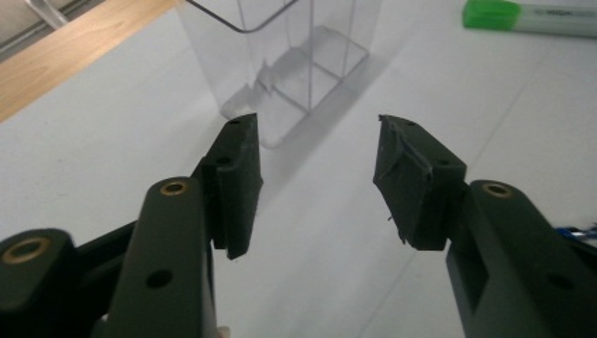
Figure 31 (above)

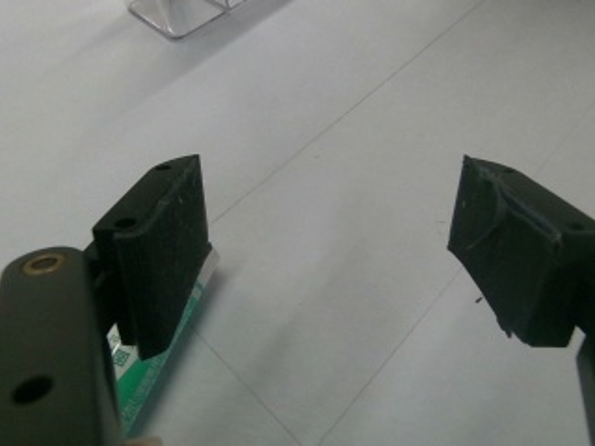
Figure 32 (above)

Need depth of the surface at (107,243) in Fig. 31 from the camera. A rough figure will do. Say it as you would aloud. Seven centimetres
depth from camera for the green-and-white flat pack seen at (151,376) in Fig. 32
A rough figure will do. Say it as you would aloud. Thirteen centimetres
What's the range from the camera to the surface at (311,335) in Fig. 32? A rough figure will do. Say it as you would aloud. Fifteen centimetres
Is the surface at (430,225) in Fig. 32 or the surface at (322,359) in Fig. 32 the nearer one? The surface at (322,359) in Fig. 32
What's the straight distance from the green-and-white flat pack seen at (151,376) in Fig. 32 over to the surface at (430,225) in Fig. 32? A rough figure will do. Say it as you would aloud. Twelve centimetres
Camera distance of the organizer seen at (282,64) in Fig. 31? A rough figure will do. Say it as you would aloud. Sixteen centimetres
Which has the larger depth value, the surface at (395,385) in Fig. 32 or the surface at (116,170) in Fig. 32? The surface at (116,170) in Fig. 32
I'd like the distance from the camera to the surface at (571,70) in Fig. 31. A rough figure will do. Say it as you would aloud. Twenty-four centimetres
